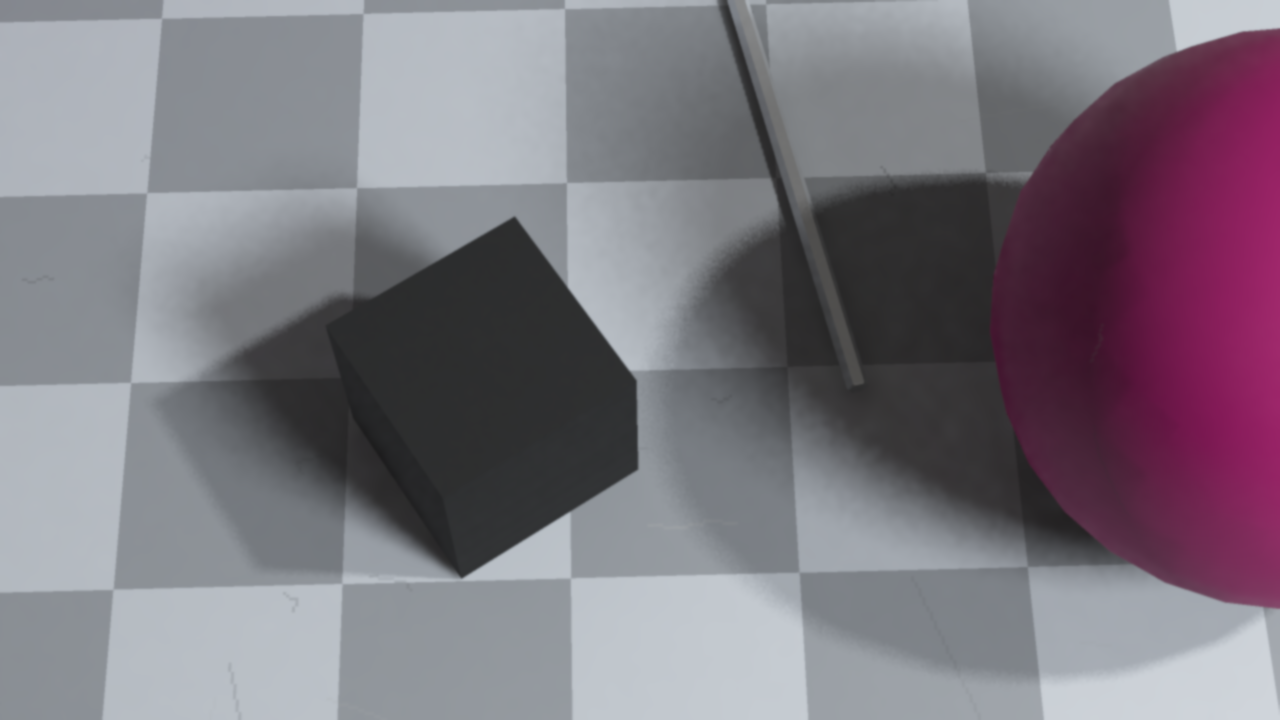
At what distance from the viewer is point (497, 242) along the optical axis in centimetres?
29.7

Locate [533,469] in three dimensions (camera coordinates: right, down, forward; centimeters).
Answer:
(-1.4, 1.4, 29.1)

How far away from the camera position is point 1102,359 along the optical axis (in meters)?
0.260

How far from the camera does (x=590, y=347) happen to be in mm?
290

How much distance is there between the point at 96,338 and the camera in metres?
0.324

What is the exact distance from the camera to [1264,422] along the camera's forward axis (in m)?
0.250

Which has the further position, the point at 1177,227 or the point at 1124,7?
the point at 1124,7

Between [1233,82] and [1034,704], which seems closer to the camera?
[1233,82]

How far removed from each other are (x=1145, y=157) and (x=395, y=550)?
0.117 metres

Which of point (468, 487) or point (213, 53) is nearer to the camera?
point (468, 487)

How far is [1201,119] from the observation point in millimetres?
259

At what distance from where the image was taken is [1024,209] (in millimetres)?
279

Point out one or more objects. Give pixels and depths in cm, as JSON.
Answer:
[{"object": "block", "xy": [488, 395], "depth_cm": 28.7}]

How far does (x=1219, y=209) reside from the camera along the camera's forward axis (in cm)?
25.2

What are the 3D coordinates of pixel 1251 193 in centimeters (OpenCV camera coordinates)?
(7.0, -1.9, 25.1)

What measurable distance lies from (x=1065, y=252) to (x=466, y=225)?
10.3cm

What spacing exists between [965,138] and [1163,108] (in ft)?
0.247

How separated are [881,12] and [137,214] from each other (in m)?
0.120
